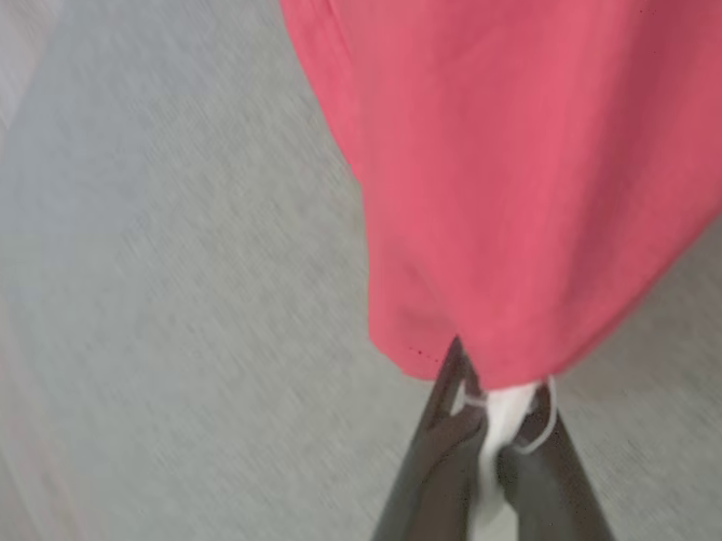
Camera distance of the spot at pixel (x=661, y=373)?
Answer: 13.3 centimetres
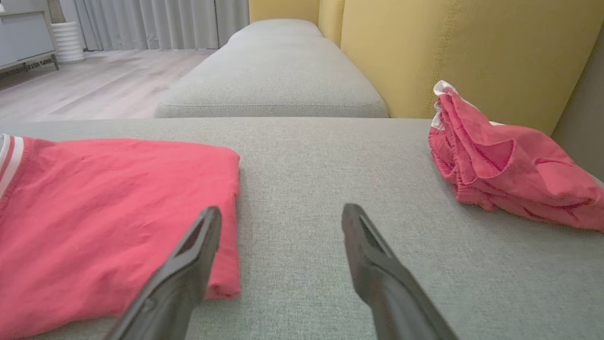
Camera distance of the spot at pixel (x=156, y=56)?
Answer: 320.8 centimetres
